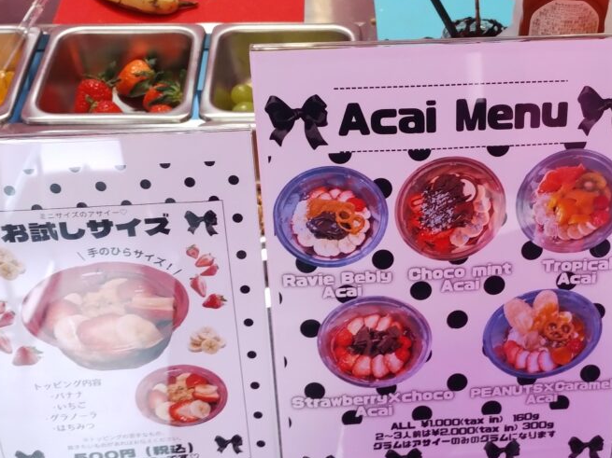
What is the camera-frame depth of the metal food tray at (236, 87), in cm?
100.1
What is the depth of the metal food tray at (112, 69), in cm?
99.4
